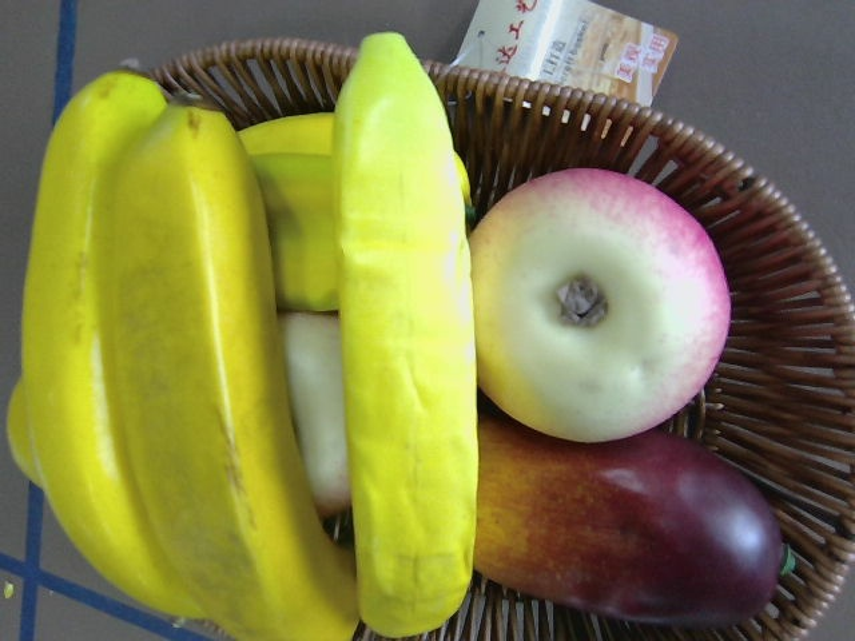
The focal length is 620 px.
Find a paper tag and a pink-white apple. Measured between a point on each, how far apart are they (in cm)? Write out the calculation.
Paper tag: pixel (575, 43), depth ≈ 21.7 cm
Pink-white apple: pixel (601, 283), depth ≈ 15.9 cm
Offset across the image ≈ 8.8 cm
Depth offset = 21.7 − 15.9 = 5.8 cm
Straight-line distance = √(offset across the image² + depth offset²) = √(8.8² + 5.8²) = 10.5 cm
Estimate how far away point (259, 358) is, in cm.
16.4
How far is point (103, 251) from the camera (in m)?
0.170
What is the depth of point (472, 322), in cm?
15.7
